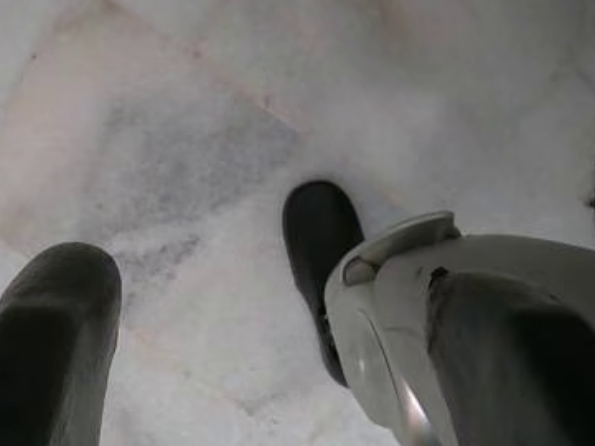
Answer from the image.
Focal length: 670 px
### which of the point at (x=35, y=306) and the point at (x=226, y=213) does the camera see from farther away
The point at (x=226, y=213)

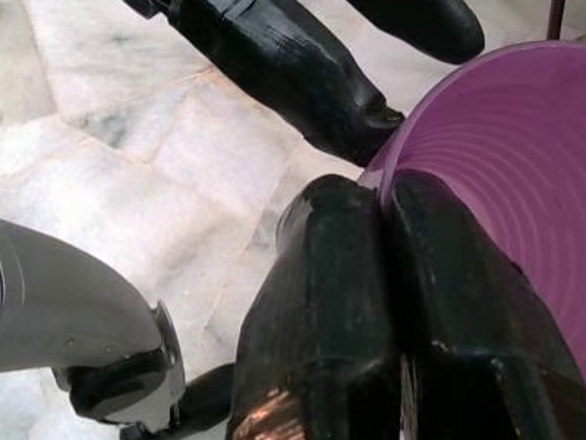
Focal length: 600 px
### which of the point at (x=506, y=213) and the point at (x=63, y=81) does the camera see from farther away
The point at (x=63, y=81)

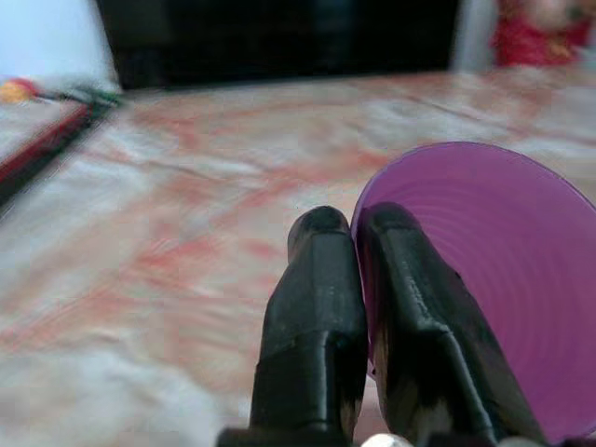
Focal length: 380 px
### which of the round purple plastic plate seen at (x=484, y=280) and the point at (x=313, y=128) does the camera see from farther away
The point at (x=313, y=128)

